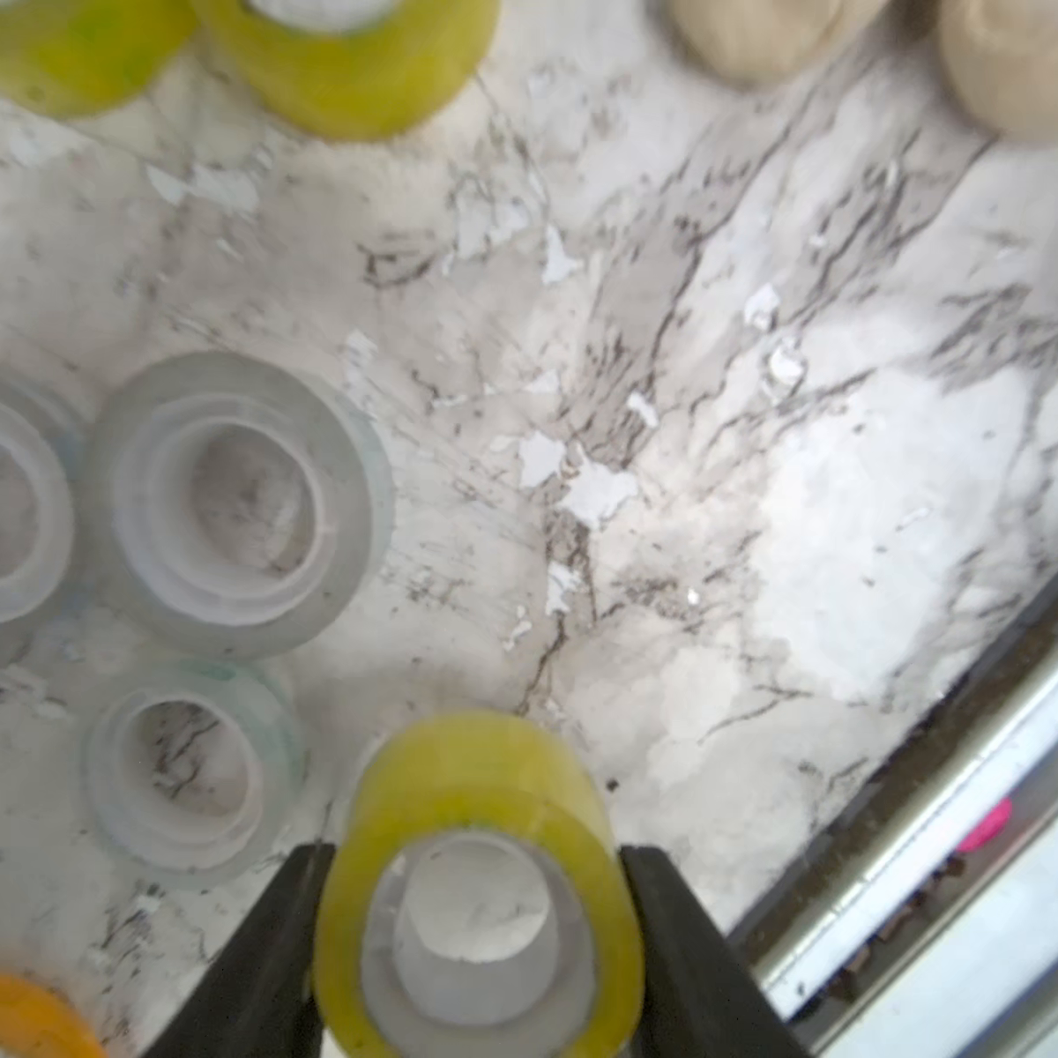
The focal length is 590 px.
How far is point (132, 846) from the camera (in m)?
0.11
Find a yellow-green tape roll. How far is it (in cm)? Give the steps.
Pixel: (476, 784)
Edge pixels: (326, 884), (627, 884)
Apparent size = 627 - 326 = 301 px
Real size ≈ 3.5 cm
Depth = focal length * real size / apparent size = 590 * 3.5 / 301 = 6.9 cm
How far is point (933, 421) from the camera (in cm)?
10.1
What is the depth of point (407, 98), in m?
0.09
